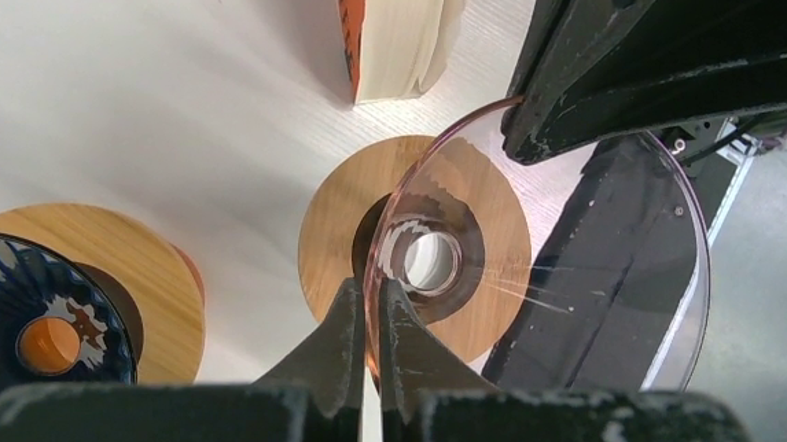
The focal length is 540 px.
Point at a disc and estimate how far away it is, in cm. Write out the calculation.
Position in the image: (100, 239)
Edges: (40, 205), (201, 356)
Size in pixels = √((201 - 40)² + (356 - 205)²) = 221 px
Real size ≈ 9.8 cm
Distance = focal length × real size / size in pixels = 540 × 9.8 / 221 = 23.9 cm
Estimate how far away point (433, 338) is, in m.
0.102
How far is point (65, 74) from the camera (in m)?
0.364
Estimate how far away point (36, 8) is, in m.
0.360
